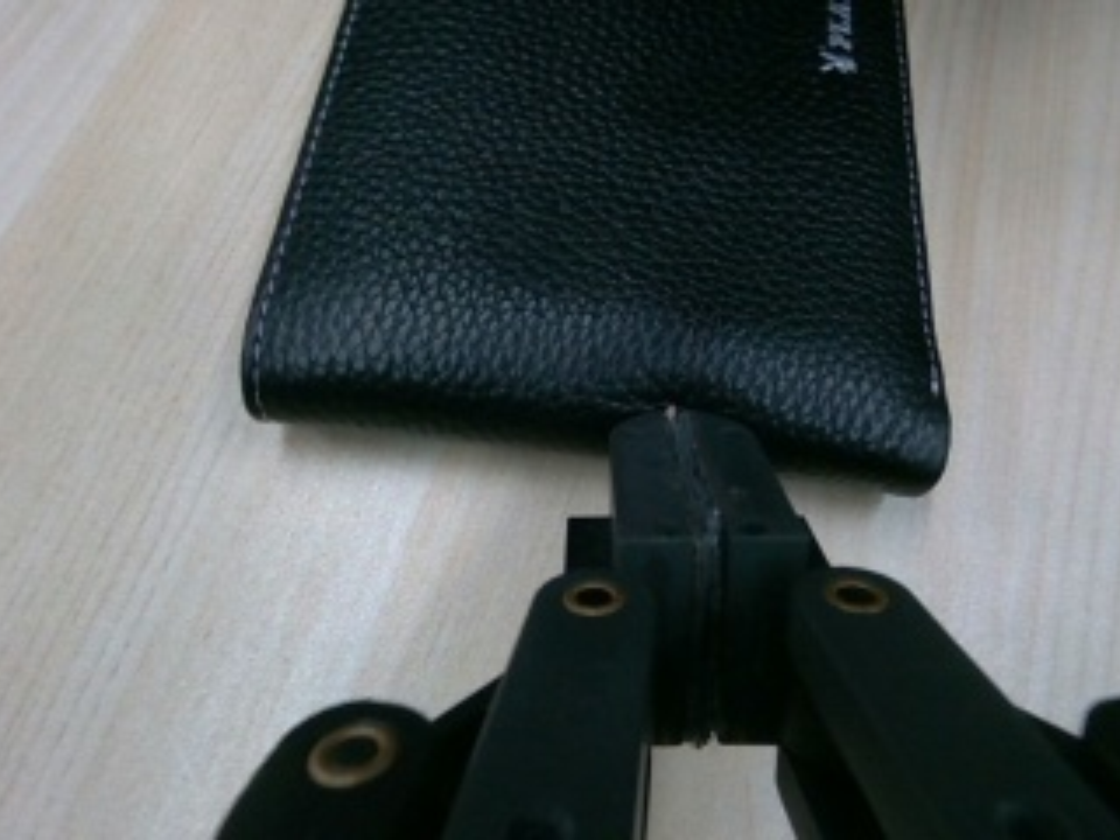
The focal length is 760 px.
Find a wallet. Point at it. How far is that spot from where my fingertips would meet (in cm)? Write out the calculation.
Where the fingertips would meet: pixel (680, 470), depth ≈ 11.4 cm
Wallet: pixel (603, 236), depth ≈ 11.7 cm
Ahead = object depth - fingertip depth = 11.7 - 11.4 = 0.3 cm
Right of the fingertips ≈ -1.1 cm
Down from the fingertips ≈ -3.6 cm
Straight-line distance = √(ahead² + right² + down²) = √(0.3² + (-1.1)² + (-3.6)²) = 3.8 cm
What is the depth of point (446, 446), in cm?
11.9
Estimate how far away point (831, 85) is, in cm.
13.2
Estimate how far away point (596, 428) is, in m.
0.110
